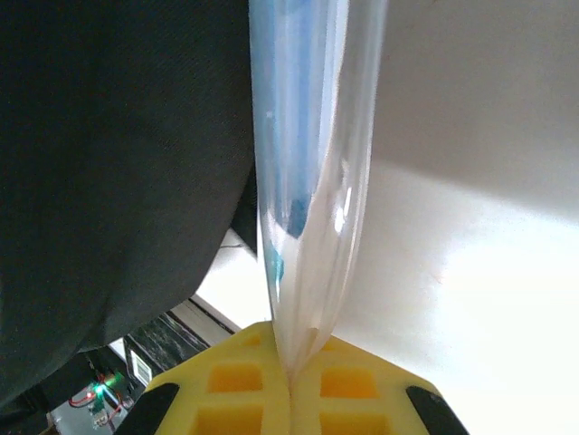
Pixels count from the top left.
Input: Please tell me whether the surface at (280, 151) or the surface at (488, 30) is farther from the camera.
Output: The surface at (280, 151).
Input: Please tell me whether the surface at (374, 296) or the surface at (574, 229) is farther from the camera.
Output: The surface at (374, 296).
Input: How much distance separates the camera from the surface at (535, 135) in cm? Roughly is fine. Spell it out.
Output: Ten centimetres.
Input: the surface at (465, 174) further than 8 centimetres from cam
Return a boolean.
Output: True
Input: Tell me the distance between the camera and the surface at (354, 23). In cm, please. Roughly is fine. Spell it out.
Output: Eleven centimetres.
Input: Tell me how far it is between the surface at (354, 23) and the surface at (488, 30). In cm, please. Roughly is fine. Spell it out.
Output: Four centimetres.
